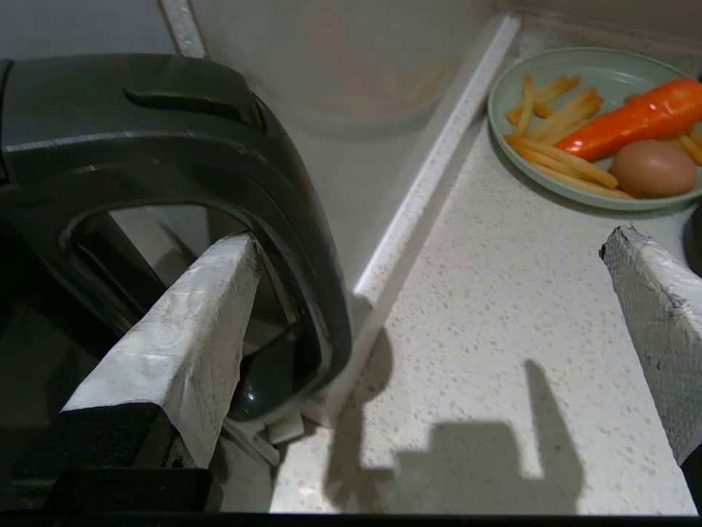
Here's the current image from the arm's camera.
- I'd like the distance from the camera to the black electric kettle seen at (142,131). (in millimetres) Tell me briefly.
- Close to 91mm.
- Find the distance between the loop handle seen at (317,292) and the camera. (in millimetres) Tell me briefly.
- The loop handle seen at (317,292) sits about 141mm away.
- What's the z-distance of the white speckled counter seen at (508,330) from the camera in millimetres? Tell me briefly.
- 303mm from the camera.
- How much farther into the scene does the spot at (243,289) lie than the spot at (109,464) in millimetres? Tell me briefly.
- By about 44mm.
- How far is the spot at (215,318) from where the picture was taken in millimetres? Tell me briefly.
- 100mm or so.
- Depth to the spot at (126,134), please. (in millimetres) Tell me briefly.
- Around 90mm.
- hey which is further back, the spot at (514,402) or the spot at (510,212)
Tell me briefly.
- The spot at (510,212) is farther.
- I want to know how far the spot at (641,29) is from the camera. (in millimetres) Tell me briefly.
- Roughly 415mm.
